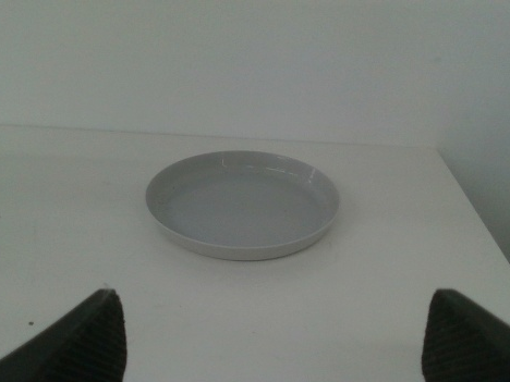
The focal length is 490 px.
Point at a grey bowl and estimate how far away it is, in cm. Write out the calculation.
Location: (244, 201)
Edges: (147, 206), (338, 206)
Size in pixels = 338 - 147 = 191 px
Physical size ≈ 17.7 cm
Depth = focal length * physical size / size in pixels = 490 * 17.7 / 191 = 45.4 cm
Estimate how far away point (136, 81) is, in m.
0.60
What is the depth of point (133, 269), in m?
0.39
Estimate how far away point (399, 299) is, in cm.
37.3
